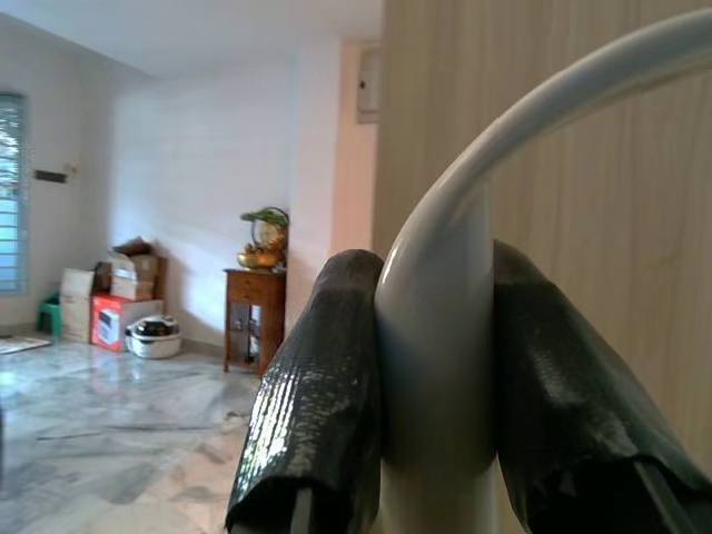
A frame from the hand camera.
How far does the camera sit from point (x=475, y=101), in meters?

around 0.534 m

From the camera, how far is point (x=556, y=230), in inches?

around 19.7 in

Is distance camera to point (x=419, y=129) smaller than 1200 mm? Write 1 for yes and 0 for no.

1

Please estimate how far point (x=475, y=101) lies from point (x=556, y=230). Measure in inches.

around 7.0 in

